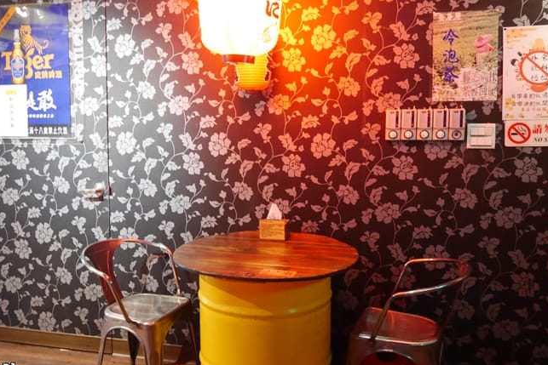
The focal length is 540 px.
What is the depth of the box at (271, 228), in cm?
264.9
